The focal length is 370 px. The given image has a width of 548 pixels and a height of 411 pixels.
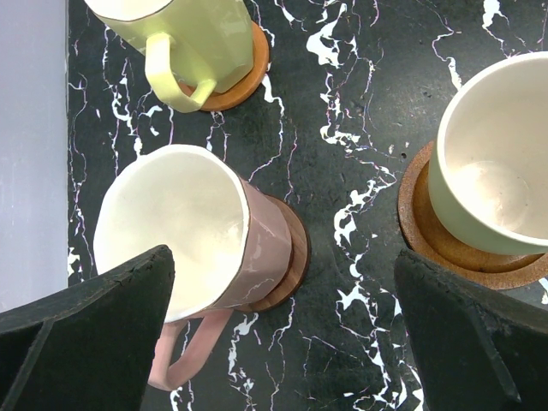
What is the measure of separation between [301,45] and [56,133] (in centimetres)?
25.3

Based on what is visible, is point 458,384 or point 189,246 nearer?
point 458,384

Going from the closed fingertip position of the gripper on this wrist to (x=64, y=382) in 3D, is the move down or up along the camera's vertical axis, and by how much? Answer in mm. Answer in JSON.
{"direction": "down", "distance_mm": 18}

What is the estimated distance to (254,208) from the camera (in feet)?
0.588

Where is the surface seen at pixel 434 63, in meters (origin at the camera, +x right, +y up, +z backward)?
(0.120, 0.106, -0.271)

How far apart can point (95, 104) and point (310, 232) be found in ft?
0.813

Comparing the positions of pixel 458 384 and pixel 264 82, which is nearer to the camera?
pixel 458 384

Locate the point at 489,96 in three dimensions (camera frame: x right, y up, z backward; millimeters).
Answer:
(100, 51, -166)

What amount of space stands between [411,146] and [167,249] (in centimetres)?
19.5

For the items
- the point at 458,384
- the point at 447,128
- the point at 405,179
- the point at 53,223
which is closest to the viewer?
the point at 458,384

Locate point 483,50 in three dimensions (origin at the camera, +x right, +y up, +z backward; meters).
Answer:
(0.153, 0.113, -0.262)

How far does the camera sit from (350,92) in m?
0.287

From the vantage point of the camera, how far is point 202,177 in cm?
19.5

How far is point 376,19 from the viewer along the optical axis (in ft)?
0.959

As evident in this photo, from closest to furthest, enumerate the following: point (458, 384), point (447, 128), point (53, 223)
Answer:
point (458, 384), point (447, 128), point (53, 223)

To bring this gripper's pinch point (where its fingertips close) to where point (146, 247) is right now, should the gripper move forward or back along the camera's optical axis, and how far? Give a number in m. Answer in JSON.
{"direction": "forward", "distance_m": 0.049}

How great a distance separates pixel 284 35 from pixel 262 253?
21.0 cm

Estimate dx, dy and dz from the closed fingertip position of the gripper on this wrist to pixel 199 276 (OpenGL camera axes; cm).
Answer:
(-4.8, -2.3, -7.1)

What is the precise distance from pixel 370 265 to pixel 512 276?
0.087 m

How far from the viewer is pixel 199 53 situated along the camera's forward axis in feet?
0.808

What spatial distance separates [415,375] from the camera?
235mm

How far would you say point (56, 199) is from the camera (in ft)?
1.168

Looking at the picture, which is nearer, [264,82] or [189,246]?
[189,246]

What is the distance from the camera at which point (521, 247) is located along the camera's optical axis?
142 mm

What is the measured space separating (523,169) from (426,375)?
0.544ft

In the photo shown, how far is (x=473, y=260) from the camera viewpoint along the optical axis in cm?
22.6

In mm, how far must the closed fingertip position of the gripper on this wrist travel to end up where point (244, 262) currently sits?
26
